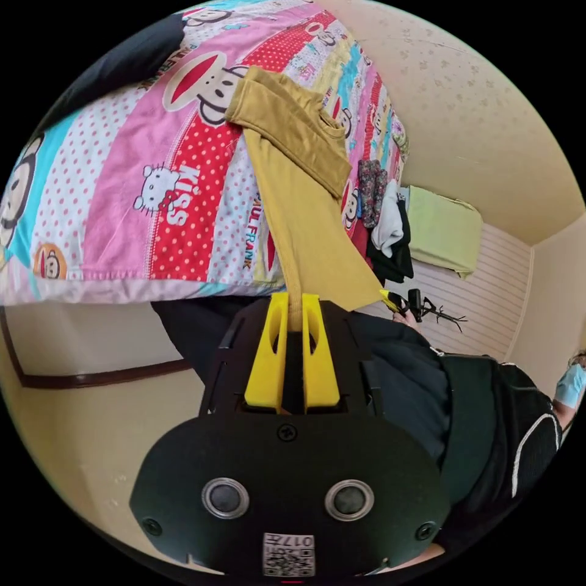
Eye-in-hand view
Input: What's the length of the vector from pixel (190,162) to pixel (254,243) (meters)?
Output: 0.273
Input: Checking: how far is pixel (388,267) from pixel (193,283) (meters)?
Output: 1.093
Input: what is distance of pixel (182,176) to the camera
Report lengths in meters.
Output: 0.267
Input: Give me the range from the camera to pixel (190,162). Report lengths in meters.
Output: 0.266
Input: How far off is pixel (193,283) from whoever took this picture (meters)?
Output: 0.375
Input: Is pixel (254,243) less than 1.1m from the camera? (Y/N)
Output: Y
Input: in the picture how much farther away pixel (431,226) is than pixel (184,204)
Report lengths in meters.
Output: 1.677
